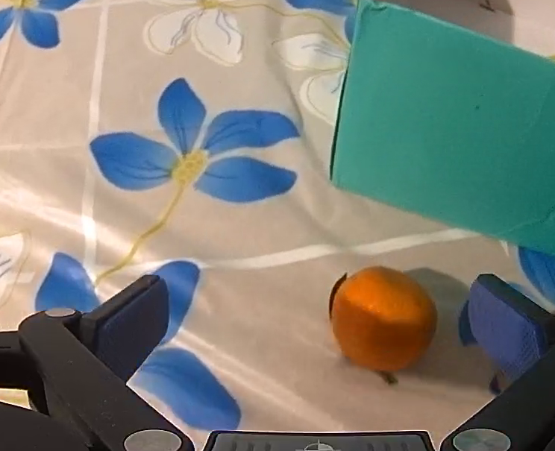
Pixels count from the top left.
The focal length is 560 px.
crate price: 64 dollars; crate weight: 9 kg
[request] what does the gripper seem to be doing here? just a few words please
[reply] reaching to pick up fruit
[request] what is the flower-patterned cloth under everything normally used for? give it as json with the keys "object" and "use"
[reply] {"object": "tablecloth", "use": "covering and protecting a table"}
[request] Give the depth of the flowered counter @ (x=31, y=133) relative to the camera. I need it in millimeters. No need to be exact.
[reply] 288 millimetres
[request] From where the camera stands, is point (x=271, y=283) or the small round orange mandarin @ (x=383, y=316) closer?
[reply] the small round orange mandarin @ (x=383, y=316)
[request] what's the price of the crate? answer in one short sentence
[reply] the crate costs 64 dollars.
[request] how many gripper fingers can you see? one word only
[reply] two
